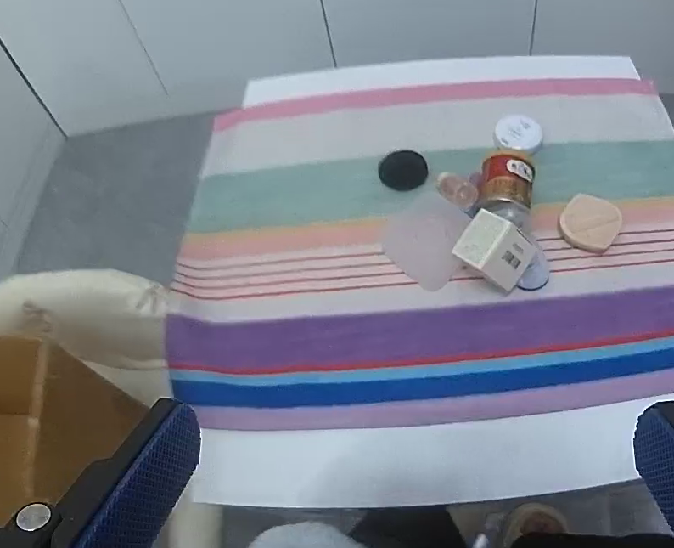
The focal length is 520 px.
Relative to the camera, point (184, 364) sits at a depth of 50.3 cm.
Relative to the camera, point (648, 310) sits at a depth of 44.9 cm.
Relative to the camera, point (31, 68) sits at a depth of 123.0 cm.
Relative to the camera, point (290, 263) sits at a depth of 54.6 cm.
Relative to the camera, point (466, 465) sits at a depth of 42.3 cm.
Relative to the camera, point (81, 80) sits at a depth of 127.6 cm.
